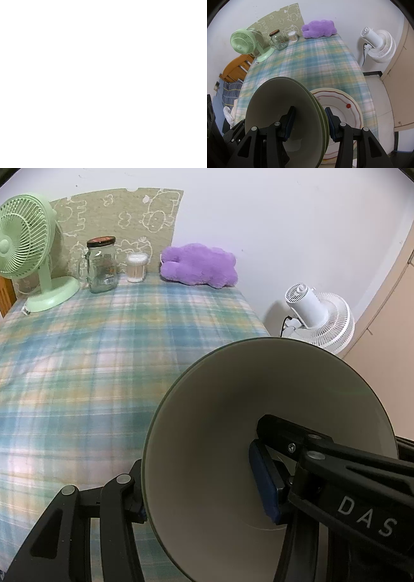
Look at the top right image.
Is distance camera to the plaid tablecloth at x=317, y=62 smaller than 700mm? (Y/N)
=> Y
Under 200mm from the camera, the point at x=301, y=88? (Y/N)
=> Y
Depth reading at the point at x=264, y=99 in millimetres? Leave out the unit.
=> 112
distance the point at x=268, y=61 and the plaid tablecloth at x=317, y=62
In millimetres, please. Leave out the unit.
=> 329
